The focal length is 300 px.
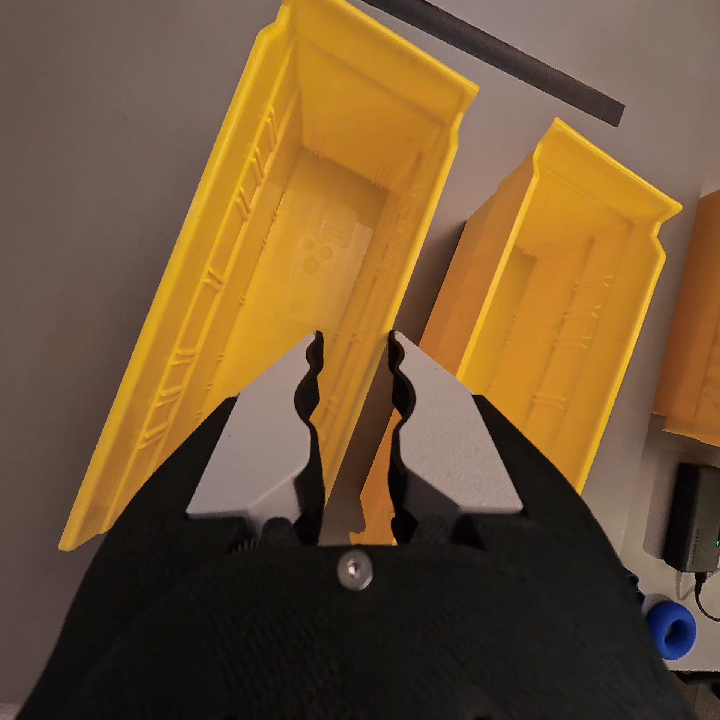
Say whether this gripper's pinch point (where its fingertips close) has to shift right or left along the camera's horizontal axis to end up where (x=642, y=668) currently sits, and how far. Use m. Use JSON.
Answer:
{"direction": "right", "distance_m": 0.042}

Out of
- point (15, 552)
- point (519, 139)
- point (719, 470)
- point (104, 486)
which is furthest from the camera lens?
point (719, 470)

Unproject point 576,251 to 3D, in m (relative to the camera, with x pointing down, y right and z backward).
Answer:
(-0.089, 0.178, -0.248)

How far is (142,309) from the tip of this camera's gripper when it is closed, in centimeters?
17.3

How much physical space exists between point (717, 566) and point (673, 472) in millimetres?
121

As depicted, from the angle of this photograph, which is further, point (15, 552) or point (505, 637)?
point (15, 552)

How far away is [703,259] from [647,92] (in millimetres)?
188

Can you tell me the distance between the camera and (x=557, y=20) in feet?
0.926

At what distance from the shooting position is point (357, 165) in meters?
0.231

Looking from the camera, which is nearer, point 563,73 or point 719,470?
point 563,73

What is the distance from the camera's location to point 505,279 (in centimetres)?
28.2

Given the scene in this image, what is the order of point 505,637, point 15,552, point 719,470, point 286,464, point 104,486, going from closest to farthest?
point 505,637 → point 286,464 → point 104,486 → point 15,552 → point 719,470

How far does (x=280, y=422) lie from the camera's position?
84 mm

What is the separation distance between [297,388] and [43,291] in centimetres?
23.3

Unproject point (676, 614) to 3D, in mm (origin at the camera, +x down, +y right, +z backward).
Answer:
(315, 393, -375)

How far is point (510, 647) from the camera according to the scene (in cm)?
4.2

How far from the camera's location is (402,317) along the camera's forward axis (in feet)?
0.865

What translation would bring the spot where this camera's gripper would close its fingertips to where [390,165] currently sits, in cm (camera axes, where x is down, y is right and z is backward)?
(-12.7, 2.4, -6.4)

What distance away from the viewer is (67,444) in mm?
214

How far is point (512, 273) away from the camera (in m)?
0.283

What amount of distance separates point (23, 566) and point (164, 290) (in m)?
0.246

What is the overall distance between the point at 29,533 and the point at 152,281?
19.6 centimetres

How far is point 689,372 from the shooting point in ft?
1.077

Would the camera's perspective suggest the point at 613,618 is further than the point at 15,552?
No

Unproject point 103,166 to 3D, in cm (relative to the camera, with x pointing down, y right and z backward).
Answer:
(-13.6, -18.0, -21.2)

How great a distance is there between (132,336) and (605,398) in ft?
1.061

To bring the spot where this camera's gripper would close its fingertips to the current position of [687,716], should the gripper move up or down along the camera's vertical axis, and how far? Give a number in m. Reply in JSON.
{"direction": "down", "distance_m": 0.060}
